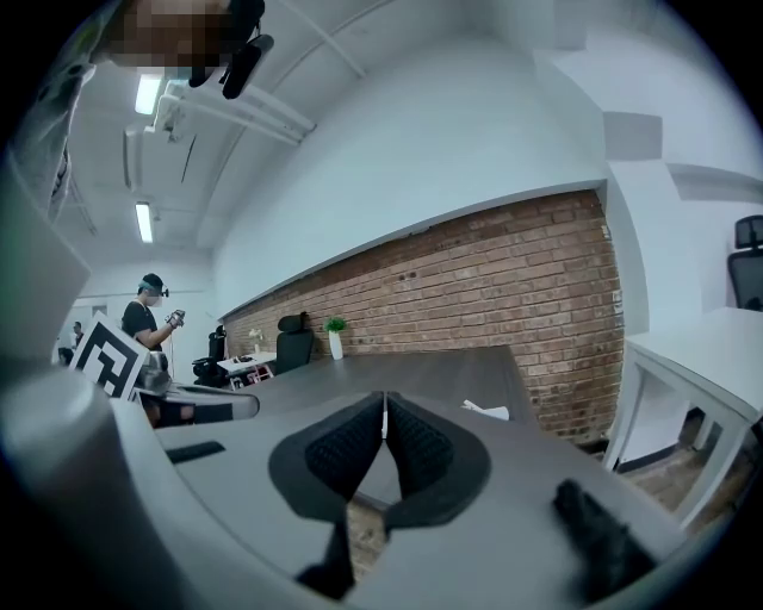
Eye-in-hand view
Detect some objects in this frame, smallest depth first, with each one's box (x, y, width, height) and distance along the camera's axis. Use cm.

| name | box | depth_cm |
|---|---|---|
| white paper | [461, 399, 48, 22] | 30.1 |
| green plant | [324, 317, 23, 15] | 118.6 |
| white vase | [329, 331, 14, 29] | 120.0 |
| white table | [218, 351, 59, 37] | 134.9 |
| black office chair | [274, 312, 41, 63] | 142.4 |

